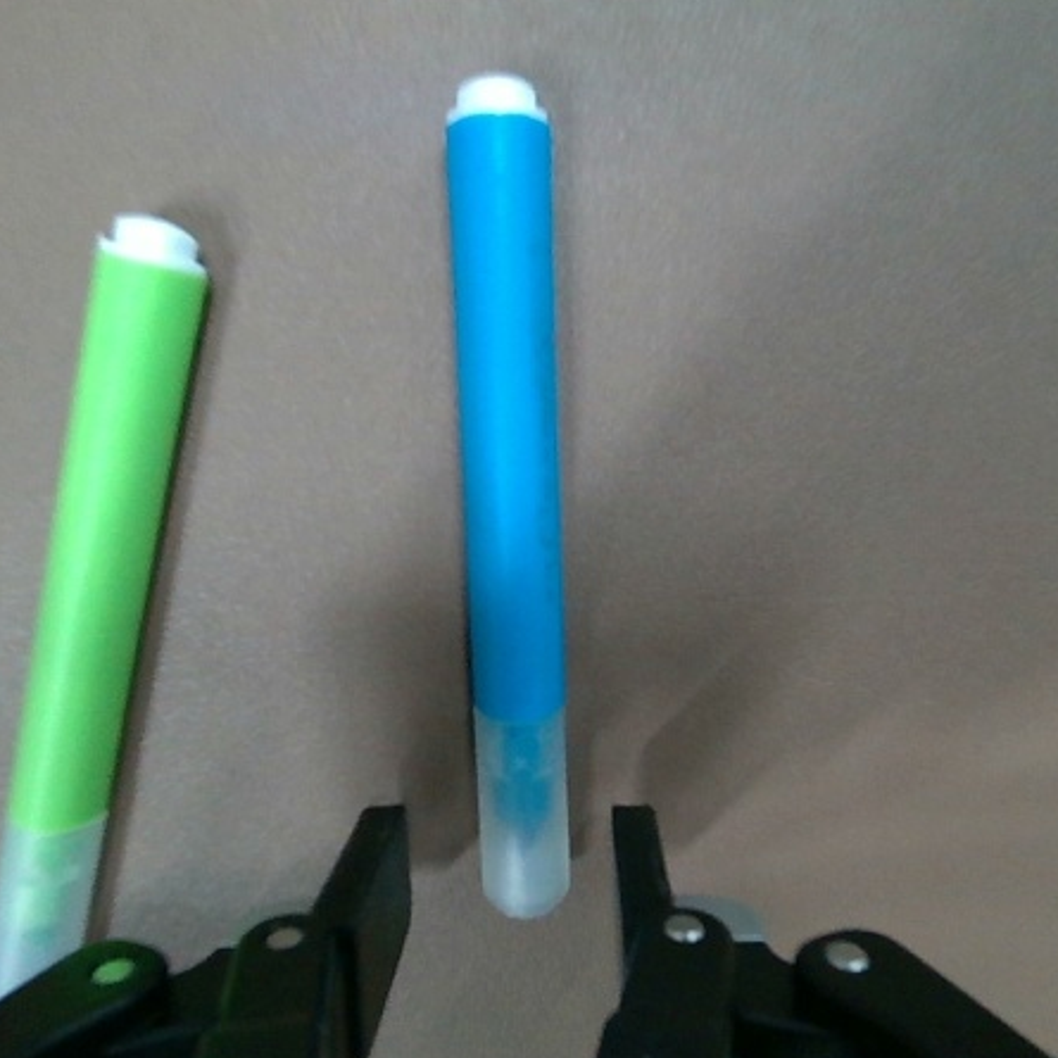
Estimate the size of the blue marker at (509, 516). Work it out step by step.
True size ≈ 13.0 cm
Edge pixels: (496, 74), (521, 916)
Size in the image = sqrt((521 - 496)^2 + (916 - 74)^2) = 842 px
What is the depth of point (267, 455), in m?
0.149
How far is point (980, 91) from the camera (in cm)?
14.7
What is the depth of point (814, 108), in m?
0.146
